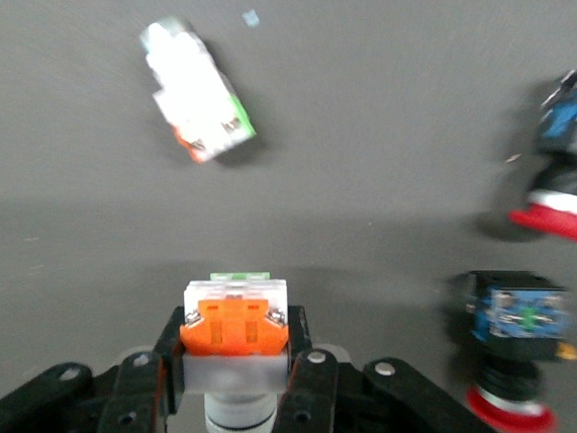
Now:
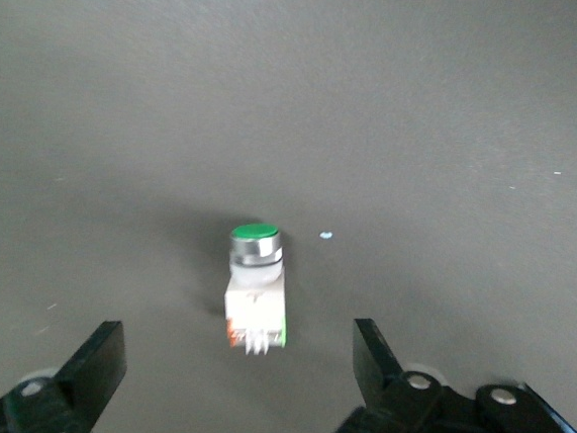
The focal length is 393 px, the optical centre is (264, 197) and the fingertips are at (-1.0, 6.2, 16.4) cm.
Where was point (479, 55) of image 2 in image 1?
out of view
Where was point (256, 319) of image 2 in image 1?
[203, 117]
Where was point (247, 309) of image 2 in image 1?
[184, 106]
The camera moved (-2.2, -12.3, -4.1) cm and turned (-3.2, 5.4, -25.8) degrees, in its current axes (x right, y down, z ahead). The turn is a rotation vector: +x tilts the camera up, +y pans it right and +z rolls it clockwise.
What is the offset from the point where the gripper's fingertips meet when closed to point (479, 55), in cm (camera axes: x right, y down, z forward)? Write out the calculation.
In image 1: out of view, so can't triangulate
Estimated depth: about 20.9 cm
Right of the camera: about 11.6 cm
Down from the camera: about -7.7 cm
Offset = (right, down, depth) - fingertips = (11.6, -7.7, 20.9) - (-1.0, 6.2, 16.4) = (12.6, -13.9, 4.5) cm
Between the fingers? no
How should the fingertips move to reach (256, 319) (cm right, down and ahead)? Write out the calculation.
In image 1: (203, 117)
Lens distortion: small
Without the rotation = (203, 117) rotated by (3.2, -5.4, 25.8) degrees = (212, 66)
Disparity in y = 66 - 319 = -253 px
Pixels from centre = 66 - 197 = -131 px
Depth = (focal length * move down - pixels from centre * move ahead) / disparity = (393 * (-12.3) - (-131) * (-4.1)) / (-253) = (-4833.9 - 537.1) / (-253) = -5371 / (-253) = 21.2 cm
Right of the camera = (x - centre x) * depth / focal length = (256 - 264) * 21.2 / 393 = -0.4 cm
Down from the camera = (y - centre y) * depth / focal length = (319 - 197) * 21.2 / 393 = 6.6 cm
Offset = (right, down, depth) - fingertips = (-0.4, 6.6, 21.2) - (-1.0, 6.2, 16.4) = (0.6, 0.4, 4.8) cm
Between the fingers? no
